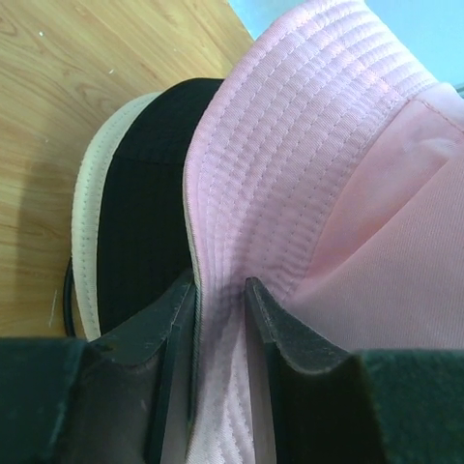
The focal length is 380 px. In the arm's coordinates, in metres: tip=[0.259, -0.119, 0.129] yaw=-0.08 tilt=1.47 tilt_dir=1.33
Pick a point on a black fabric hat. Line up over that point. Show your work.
Black fabric hat: pixel (131, 251)
Where the gripper would land: (222, 282)
Offset right in the picture ~ -0.012 m
Offset up in the picture ~ 0.018 m
Picture right, in the arm's axes = (cos(yaw), sin(yaw)) = (cos(-0.08), sin(-0.08)) = (0.997, -0.080)
Picture up, in the arm's axes = (-sin(yaw), cos(yaw)) = (0.080, 0.997)
Move = offset right * picture right + offset up * picture up = -0.012 * (0.997, -0.080) + 0.018 * (0.080, 0.997) = (-0.011, 0.019) m
Target = tip + move = (0.259, -0.119) + (-0.011, 0.019) = (0.248, -0.100) m
Distance to move = sqrt((-0.011)**2 + 0.019**2) = 0.022 m
Lined up to begin with (within 0.02 m)? 0.022 >= 0.02, so no
